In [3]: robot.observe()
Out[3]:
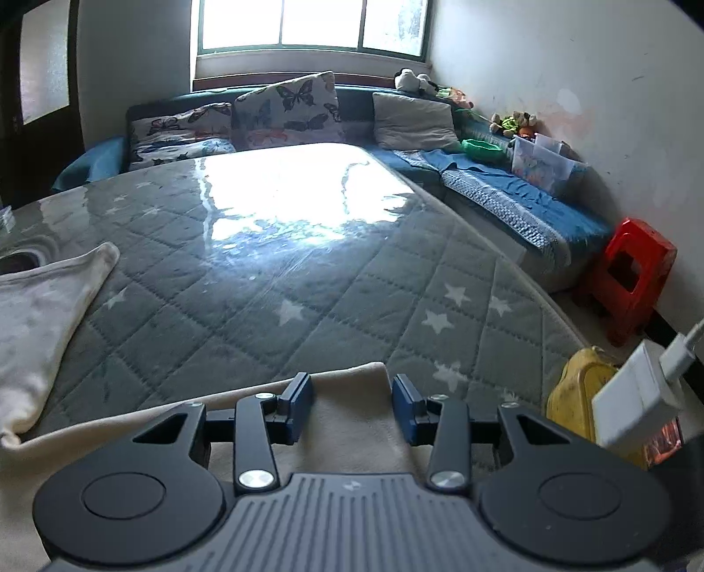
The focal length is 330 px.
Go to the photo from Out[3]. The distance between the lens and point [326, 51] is 2.08 m.
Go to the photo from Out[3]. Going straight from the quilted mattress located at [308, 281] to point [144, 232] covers 0.20 m.
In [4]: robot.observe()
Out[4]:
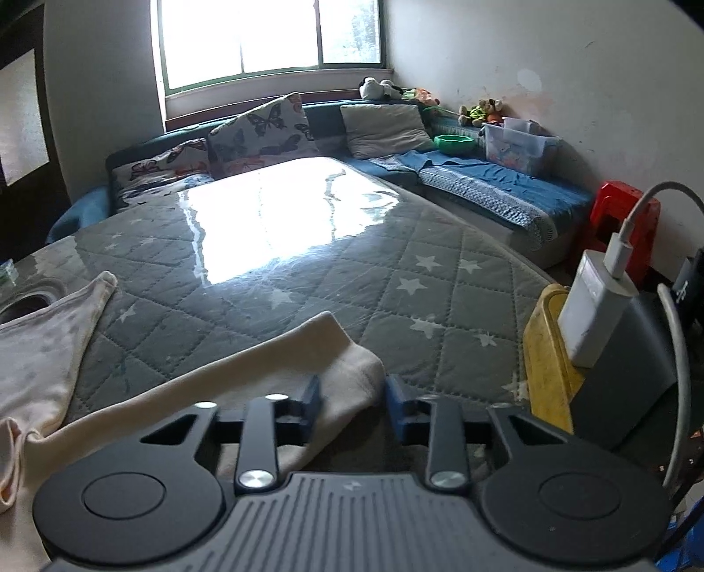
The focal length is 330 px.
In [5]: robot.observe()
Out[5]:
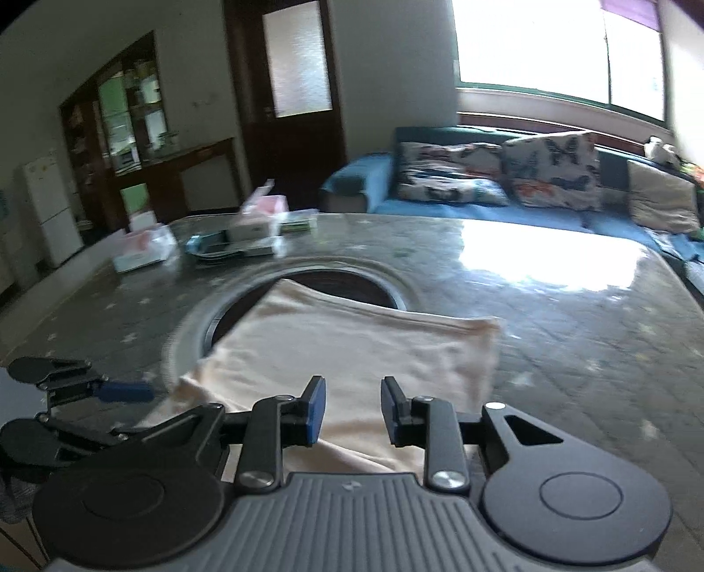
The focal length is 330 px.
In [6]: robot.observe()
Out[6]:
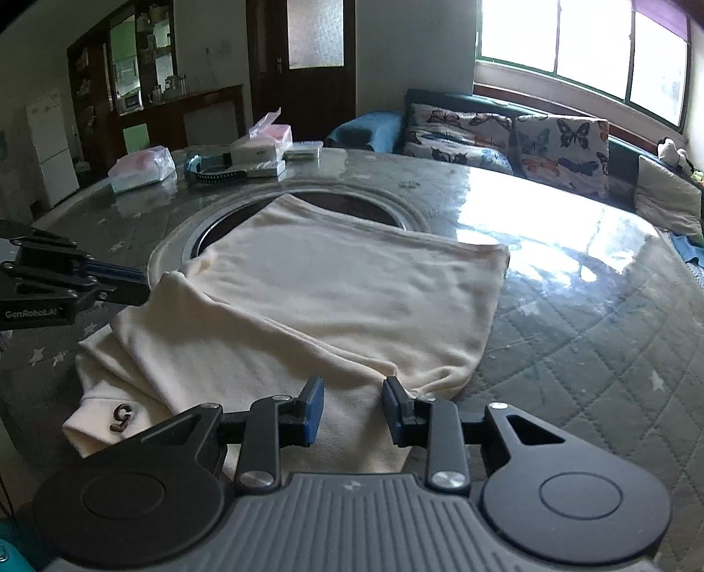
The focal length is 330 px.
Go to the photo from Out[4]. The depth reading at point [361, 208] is 0.38 m.
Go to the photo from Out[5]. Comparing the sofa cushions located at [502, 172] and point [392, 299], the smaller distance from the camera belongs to point [392, 299].
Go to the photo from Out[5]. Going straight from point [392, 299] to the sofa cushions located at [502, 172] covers 1.70 m.
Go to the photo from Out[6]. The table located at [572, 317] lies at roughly 0.24 m from the camera.
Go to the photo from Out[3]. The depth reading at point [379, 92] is 1.84 m.
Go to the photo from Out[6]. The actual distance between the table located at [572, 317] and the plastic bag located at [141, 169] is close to 0.71 m.
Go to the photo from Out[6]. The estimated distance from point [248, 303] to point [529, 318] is 0.23 m.
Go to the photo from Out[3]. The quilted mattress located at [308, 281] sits 0.24 m from the camera.
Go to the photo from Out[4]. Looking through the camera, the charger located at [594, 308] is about 0.11 m away.
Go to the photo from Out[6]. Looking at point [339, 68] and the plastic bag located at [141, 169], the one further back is point [339, 68].
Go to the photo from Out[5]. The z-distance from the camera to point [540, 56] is 1.76 m.
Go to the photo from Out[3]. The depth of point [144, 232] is 0.29 m.
